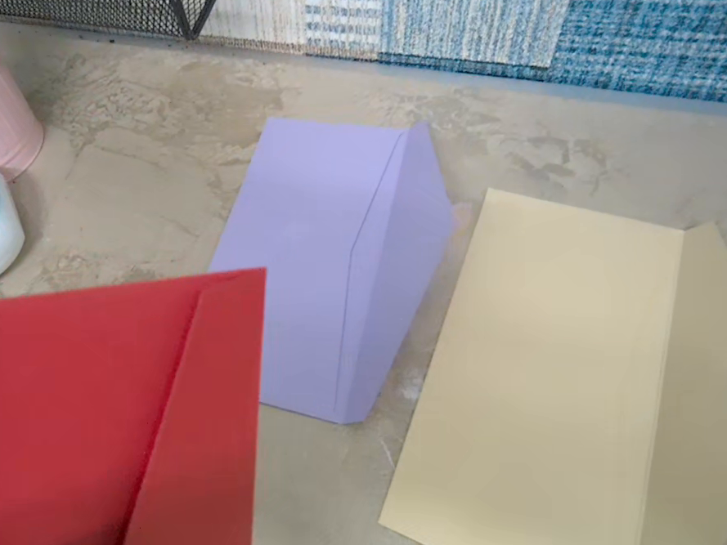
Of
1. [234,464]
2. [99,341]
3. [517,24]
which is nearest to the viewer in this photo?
[99,341]

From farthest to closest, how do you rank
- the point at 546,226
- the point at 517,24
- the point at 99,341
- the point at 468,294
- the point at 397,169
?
the point at 517,24, the point at 397,169, the point at 546,226, the point at 468,294, the point at 99,341

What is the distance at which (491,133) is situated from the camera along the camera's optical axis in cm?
43.9

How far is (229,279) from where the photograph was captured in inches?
4.17

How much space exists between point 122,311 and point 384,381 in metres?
0.252

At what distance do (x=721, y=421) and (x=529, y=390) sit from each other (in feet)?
0.260

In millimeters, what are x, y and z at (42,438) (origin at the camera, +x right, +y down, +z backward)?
(-55, 27, -84)

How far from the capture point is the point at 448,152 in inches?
16.88

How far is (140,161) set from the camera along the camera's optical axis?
1.409 feet

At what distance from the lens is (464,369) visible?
0.336 metres

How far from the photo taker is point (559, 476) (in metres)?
0.306

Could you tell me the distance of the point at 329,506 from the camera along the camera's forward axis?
29.2 centimetres

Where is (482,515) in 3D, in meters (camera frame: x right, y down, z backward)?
(0.056, 0.115, -0.294)

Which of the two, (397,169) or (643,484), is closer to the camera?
(643,484)

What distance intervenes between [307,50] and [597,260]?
0.298m

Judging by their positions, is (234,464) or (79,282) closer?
(234,464)

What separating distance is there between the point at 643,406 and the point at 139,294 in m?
0.302

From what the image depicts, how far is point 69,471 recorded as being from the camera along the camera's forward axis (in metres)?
0.088

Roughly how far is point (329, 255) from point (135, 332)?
0.942 ft

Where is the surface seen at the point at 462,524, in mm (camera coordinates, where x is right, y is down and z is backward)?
(46, 118, -291)

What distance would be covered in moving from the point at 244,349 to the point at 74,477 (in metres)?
0.040

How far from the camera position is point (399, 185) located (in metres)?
0.412

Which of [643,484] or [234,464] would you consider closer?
[234,464]
